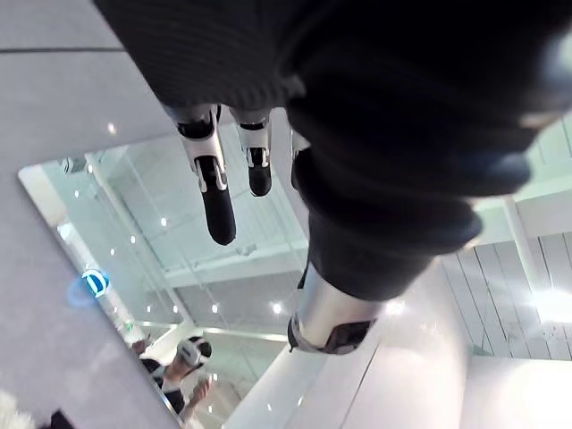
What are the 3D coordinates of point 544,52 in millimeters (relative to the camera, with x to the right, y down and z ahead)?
(38, -26, 40)

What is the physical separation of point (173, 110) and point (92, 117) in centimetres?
65.1

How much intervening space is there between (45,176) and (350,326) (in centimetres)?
60.3

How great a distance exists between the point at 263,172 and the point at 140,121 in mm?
638

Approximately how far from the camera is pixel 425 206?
0.064 m

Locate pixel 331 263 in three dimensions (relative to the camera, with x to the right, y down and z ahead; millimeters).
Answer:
(12, 12, 85)

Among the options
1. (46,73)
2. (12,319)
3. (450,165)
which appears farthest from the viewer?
(46,73)

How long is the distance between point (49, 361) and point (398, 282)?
577 millimetres

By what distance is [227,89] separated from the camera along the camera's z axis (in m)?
0.066

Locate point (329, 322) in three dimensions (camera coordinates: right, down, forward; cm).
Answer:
(1.9, 5.2, 14.1)

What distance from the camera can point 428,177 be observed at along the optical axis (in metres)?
0.058

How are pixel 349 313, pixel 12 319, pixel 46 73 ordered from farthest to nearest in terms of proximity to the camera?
pixel 46 73 → pixel 12 319 → pixel 349 313

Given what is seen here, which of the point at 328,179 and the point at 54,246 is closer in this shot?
the point at 328,179

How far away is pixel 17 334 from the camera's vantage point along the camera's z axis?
0.407m

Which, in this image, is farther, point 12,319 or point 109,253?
point 109,253

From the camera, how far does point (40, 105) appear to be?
50.6cm

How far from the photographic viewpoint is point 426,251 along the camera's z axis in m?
0.068

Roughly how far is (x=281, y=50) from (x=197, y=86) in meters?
0.027

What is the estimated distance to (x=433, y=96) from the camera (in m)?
0.047

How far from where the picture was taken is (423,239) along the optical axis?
64 millimetres

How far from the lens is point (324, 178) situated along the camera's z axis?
0.061m

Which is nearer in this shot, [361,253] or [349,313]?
[361,253]

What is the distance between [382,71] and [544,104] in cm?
2.9
